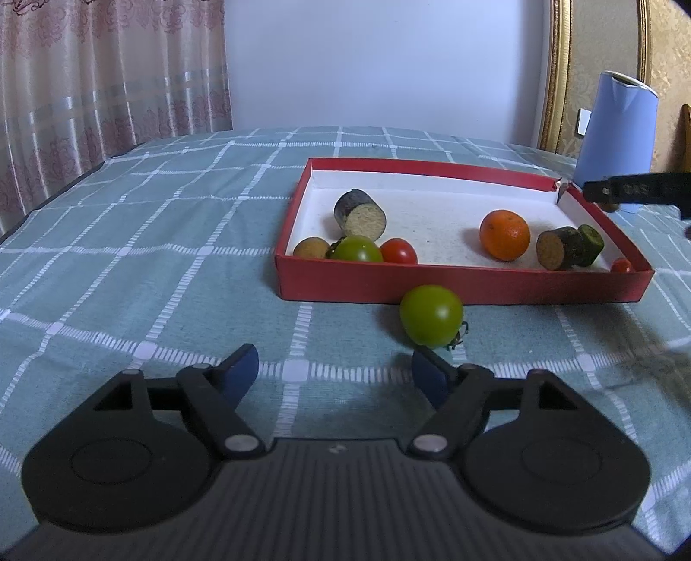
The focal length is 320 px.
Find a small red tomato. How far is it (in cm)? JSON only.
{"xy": [397, 250], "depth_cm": 20.2}
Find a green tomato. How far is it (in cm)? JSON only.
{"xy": [430, 310], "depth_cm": 15.6}
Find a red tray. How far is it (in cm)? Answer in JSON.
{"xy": [435, 205], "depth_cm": 30.5}
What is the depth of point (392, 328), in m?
0.181
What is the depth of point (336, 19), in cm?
86.6
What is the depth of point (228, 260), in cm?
23.3
